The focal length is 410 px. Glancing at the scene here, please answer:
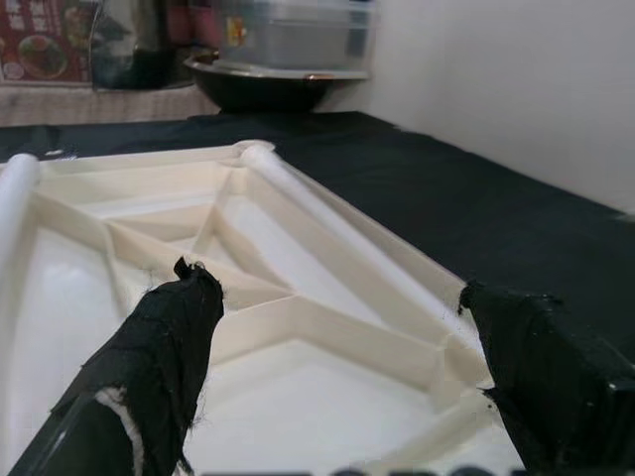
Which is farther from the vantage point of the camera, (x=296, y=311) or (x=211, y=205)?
(x=211, y=205)

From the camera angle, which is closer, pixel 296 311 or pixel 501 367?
pixel 501 367

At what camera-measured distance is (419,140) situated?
81.0 cm

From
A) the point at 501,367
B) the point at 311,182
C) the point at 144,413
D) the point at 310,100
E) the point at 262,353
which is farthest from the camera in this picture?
the point at 310,100

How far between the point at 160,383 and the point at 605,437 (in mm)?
70

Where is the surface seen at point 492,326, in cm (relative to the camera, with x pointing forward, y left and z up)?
(9.2, -3.9, -2.0)

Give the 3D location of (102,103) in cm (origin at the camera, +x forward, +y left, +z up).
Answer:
(96.3, 52.3, 32.0)

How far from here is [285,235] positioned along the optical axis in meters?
0.405

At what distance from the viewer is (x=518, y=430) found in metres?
0.079

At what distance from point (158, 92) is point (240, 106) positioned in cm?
28.6

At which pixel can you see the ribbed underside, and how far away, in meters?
(298, 327), 0.288 meters

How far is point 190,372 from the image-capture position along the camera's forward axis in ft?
0.259

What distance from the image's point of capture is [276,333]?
11.12 inches

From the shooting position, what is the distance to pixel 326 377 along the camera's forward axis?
0.259 meters

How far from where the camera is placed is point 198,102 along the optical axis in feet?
3.480

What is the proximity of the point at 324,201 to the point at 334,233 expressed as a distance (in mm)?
65

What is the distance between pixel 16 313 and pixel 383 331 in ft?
0.778

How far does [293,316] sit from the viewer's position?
0.947 feet
